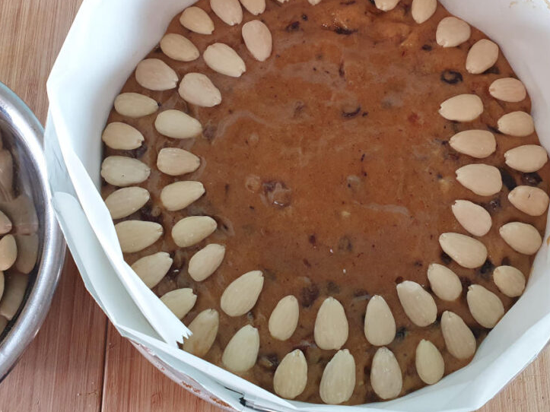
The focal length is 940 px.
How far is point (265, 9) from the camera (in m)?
0.42
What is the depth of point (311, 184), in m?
0.40
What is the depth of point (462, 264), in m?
0.39
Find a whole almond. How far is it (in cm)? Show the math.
Position in the image: (338, 378)
Opposite edges: (331, 405), (346, 349)
Apparent size = √((346 − 331)² + (405 − 349)²) = 58 px
Actual size ≈ 2.3 cm
Distance from the camera = focal length × actual size ÷ apparent size = 940 × 2.3 ÷ 58 = 37.3 cm
